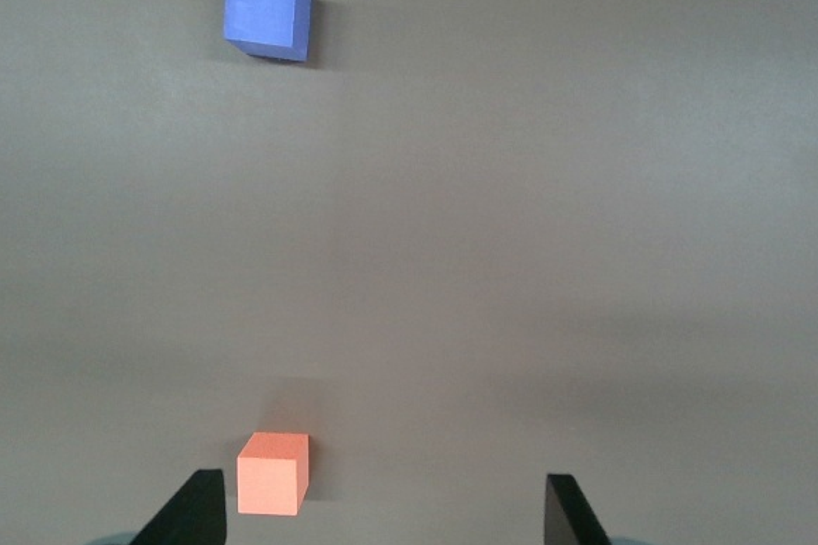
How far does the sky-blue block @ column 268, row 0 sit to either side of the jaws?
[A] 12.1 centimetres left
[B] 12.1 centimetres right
[A]
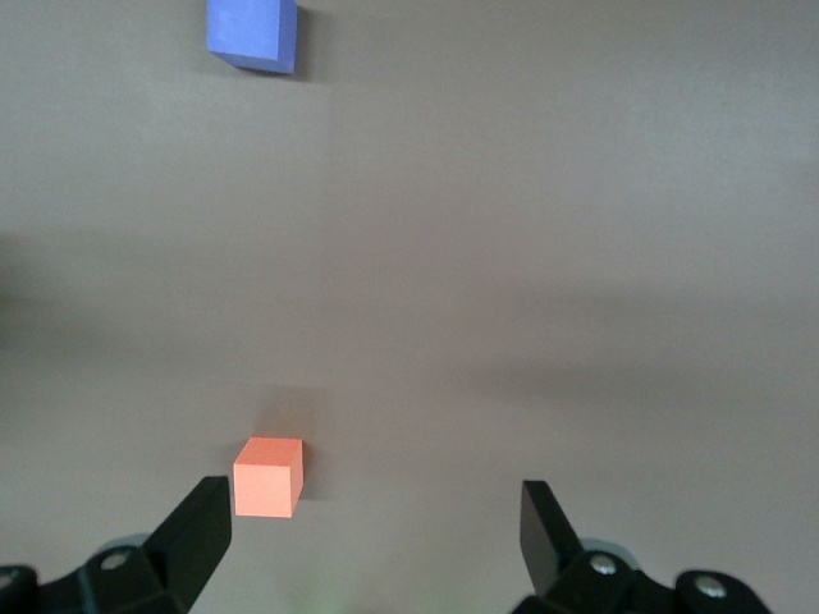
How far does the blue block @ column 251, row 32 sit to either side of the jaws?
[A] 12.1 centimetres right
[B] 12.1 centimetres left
[B]
